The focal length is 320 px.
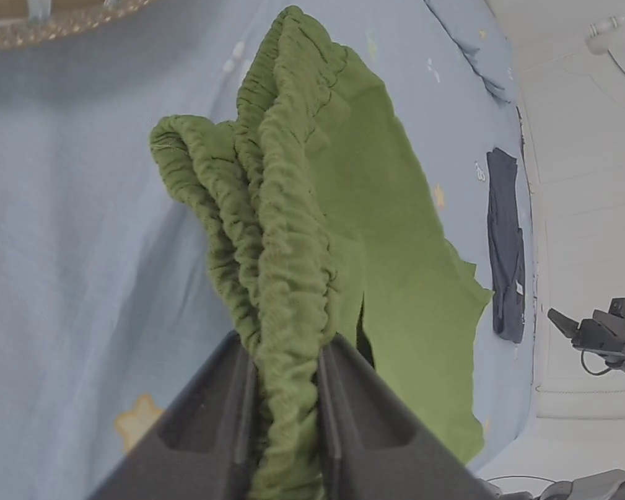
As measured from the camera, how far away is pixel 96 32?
5.20 inches

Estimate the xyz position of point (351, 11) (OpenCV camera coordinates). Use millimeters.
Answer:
(55, -289, 325)

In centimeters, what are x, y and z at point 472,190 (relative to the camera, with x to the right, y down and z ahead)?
(29.1, -9.6, 54.9)

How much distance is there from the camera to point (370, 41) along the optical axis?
1.142 ft

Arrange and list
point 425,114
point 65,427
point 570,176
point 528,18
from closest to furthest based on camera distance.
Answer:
point 65,427 → point 425,114 → point 570,176 → point 528,18

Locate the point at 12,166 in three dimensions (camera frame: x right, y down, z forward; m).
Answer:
(-0.143, -0.031, 0.112)

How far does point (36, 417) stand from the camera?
4.78 inches

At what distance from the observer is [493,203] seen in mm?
629

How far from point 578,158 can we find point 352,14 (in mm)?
1042

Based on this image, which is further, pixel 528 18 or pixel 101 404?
pixel 528 18

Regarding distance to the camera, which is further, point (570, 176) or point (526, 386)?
point (570, 176)

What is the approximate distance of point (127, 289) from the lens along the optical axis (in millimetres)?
157

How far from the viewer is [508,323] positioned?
602 millimetres

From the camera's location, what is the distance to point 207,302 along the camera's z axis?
0.191m

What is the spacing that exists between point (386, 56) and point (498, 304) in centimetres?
48.7

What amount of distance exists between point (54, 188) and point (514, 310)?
2.531ft

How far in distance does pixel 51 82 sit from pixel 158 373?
0.169m

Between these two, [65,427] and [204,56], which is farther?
[204,56]

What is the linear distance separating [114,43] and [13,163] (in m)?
0.092

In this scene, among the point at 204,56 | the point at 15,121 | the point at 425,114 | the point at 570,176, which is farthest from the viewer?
the point at 570,176

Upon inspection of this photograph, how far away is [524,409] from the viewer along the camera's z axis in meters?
0.767

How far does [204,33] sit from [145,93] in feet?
0.229

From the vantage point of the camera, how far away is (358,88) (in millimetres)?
129
